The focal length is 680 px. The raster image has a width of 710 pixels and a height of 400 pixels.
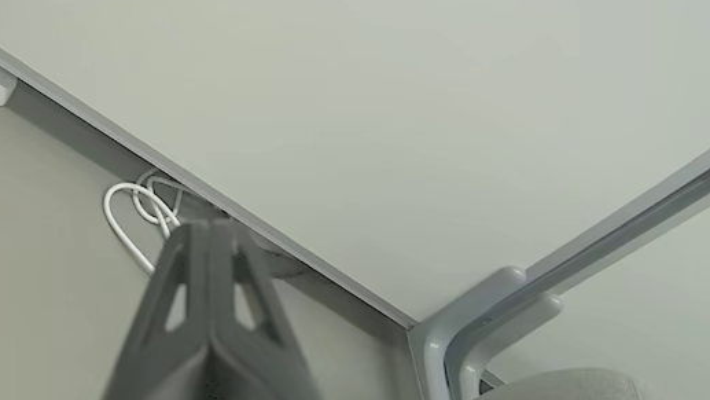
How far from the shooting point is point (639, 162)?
855mm

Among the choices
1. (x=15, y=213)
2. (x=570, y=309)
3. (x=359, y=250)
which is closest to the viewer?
(x=15, y=213)

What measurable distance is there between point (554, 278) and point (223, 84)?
20.60 inches

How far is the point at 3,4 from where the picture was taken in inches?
26.24

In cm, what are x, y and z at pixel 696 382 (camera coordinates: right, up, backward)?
(50.6, -27.5, -110.4)

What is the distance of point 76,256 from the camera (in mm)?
696

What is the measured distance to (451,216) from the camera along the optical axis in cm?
89.0

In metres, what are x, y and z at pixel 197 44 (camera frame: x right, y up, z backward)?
(-0.171, 0.170, -0.715)

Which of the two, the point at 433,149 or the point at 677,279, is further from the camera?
the point at 677,279

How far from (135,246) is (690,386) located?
86.1 cm

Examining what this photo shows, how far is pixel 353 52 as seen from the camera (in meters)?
0.74

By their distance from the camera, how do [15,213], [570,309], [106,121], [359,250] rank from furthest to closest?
1. [570,309]
2. [359,250]
3. [106,121]
4. [15,213]

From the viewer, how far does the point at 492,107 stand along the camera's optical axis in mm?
793

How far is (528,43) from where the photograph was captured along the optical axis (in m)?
0.75

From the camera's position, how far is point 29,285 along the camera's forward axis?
0.63m

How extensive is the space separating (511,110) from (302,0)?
269 mm

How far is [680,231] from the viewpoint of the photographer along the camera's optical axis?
923 millimetres

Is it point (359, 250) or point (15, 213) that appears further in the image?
point (359, 250)

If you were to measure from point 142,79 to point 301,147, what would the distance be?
205 mm

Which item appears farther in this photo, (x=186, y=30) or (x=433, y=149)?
(x=433, y=149)

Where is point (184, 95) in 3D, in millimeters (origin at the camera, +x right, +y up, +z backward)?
(-194, 121, -752)

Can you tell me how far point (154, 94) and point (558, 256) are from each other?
566mm

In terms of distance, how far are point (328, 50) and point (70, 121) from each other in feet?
1.18
